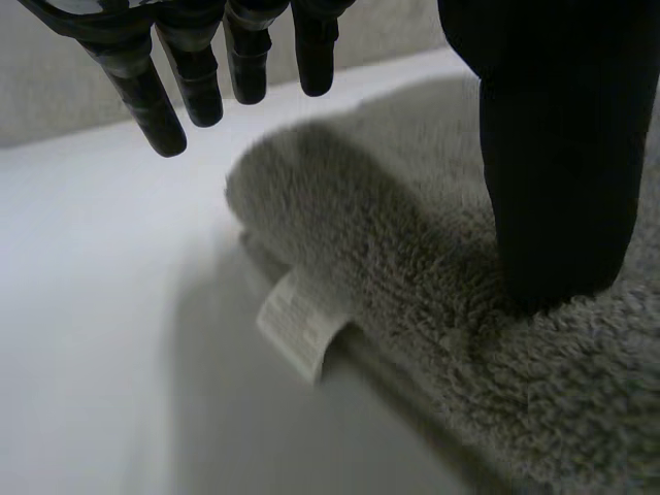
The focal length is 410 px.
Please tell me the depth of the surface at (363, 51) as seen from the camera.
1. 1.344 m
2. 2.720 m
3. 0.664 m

3.

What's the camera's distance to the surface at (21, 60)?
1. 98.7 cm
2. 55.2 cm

2.

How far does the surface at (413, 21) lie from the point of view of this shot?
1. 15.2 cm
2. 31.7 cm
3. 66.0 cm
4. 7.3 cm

3.

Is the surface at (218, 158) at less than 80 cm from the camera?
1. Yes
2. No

1.

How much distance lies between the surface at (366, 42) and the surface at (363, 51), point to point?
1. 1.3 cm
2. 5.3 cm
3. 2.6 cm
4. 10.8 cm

1.

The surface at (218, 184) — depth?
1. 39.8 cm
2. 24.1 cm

1.

